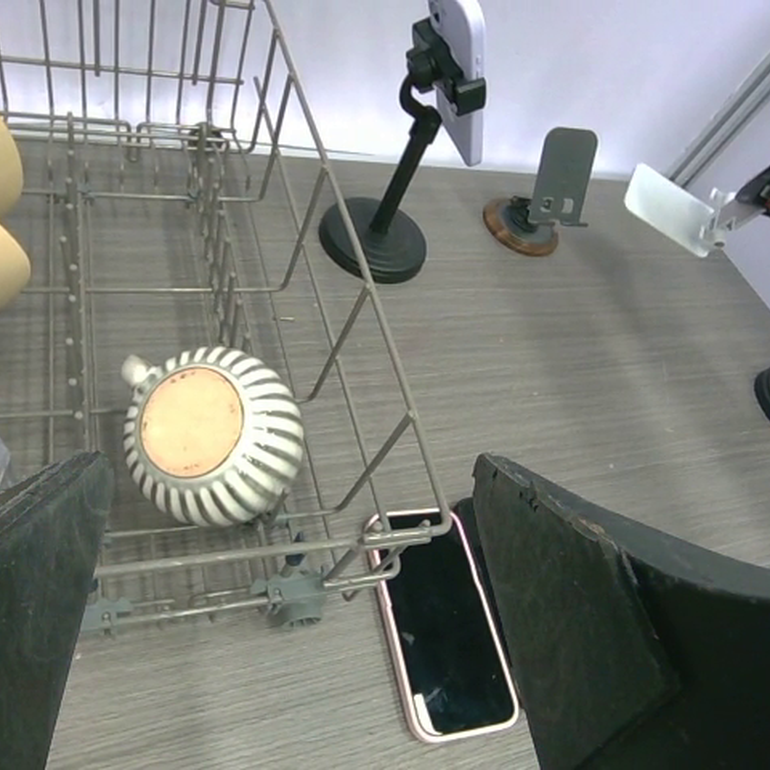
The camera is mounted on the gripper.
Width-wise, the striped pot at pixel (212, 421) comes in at 9.6 centimeters.
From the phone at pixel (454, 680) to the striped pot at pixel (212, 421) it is 23.8 centimeters.
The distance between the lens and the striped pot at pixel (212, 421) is 32.5 centimeters.
